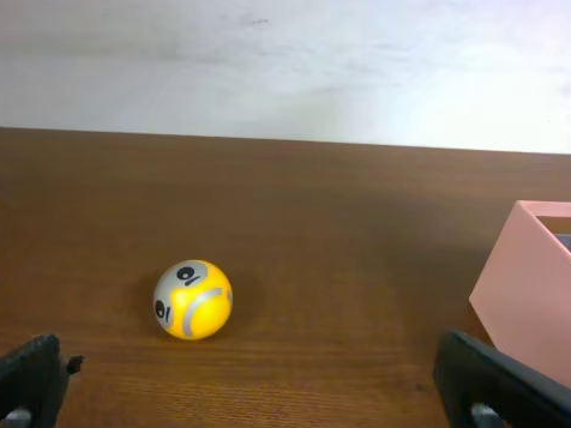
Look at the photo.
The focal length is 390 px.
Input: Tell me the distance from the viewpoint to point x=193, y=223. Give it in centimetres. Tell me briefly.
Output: The distance from the camera to point x=193, y=223 is 41.9cm.
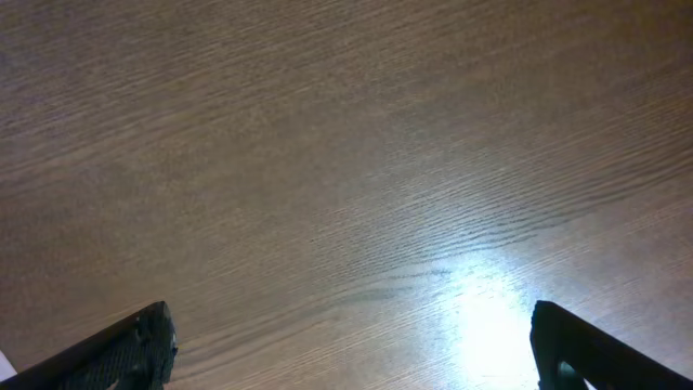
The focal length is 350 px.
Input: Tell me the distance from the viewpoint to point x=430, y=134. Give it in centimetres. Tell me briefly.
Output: The distance from the camera to point x=430, y=134 is 25.8cm.
